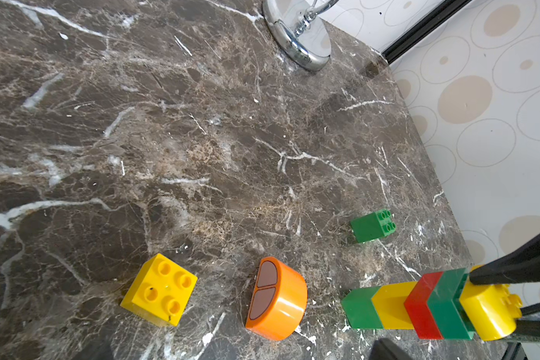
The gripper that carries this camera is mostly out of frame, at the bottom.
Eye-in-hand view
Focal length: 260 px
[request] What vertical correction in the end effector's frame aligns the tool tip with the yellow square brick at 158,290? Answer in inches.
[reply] 1.0 inches down
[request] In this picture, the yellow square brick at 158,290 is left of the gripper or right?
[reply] left
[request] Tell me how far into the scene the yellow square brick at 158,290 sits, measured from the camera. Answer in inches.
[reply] approximately 6.2 inches
